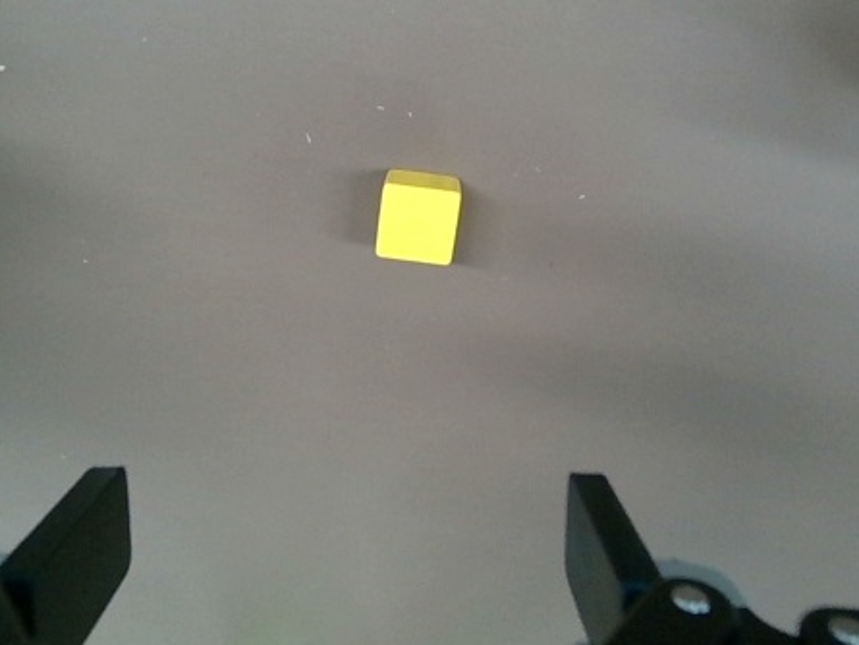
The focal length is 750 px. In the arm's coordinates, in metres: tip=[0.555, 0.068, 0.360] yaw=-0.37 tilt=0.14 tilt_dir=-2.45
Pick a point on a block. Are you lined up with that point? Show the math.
Block: pixel (419, 215)
Going straight down, the gripper lands at: (415, 197)
Offset right in the image ≈ 0.002 m
Offset up in the image ≈ -0.012 m
Image right, in the arm's axes = (cos(yaw), sin(yaw)) = (cos(-0.37), sin(-0.37)) = (0.932, -0.362)
Image up, in the arm's axes = (-sin(yaw), cos(yaw)) = (0.362, 0.932)
Move = offset right × image right + offset up × image up = 0.002 × (0.932, -0.362) + (-0.012) × (0.362, 0.932) = (-0.002, -0.012) m
New position = tip + move = (0.555, 0.068) + (-0.002, -0.012) = (0.553, 0.056) m
Length of the move = √((-0.002)² + (-0.012)²) = 0.012 m
Lined up (within 0.02 m)? 0.012 < 0.02, so yes
